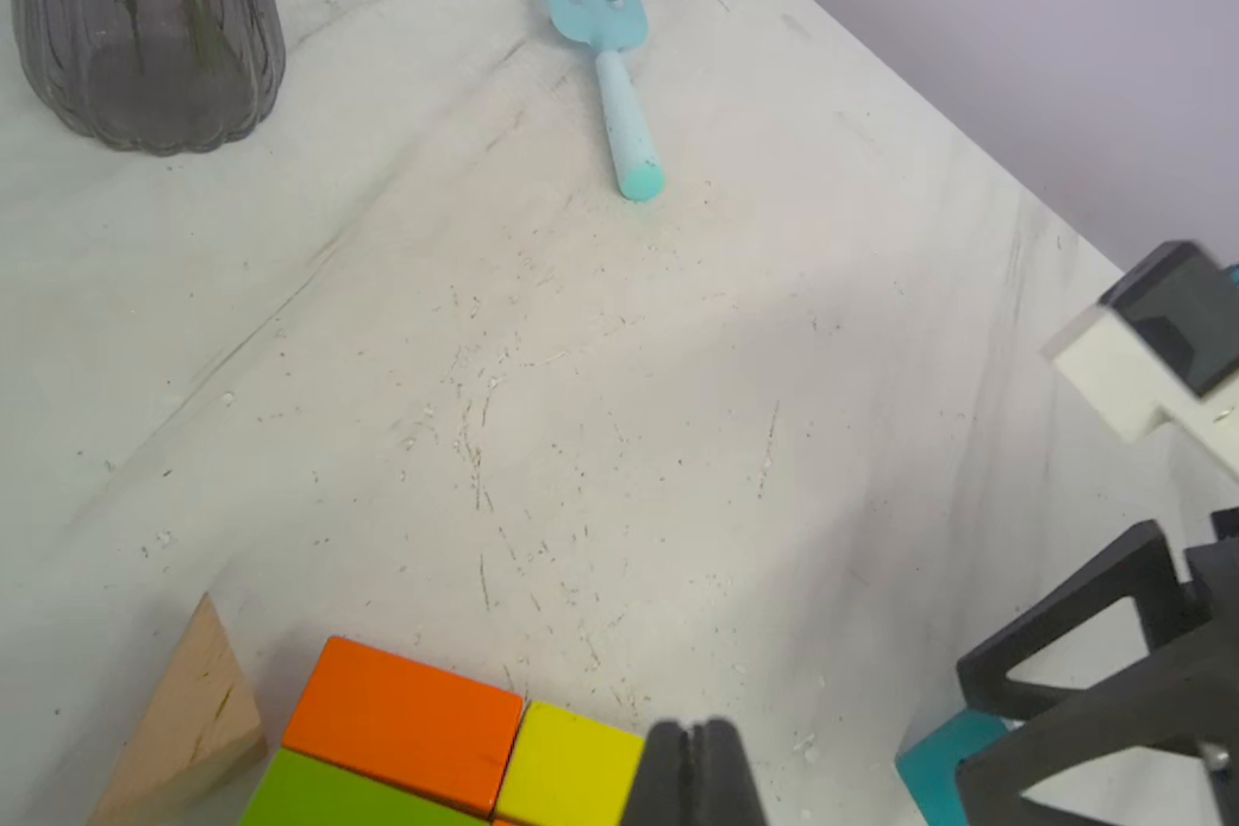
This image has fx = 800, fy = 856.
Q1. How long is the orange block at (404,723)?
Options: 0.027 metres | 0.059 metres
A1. 0.059 metres

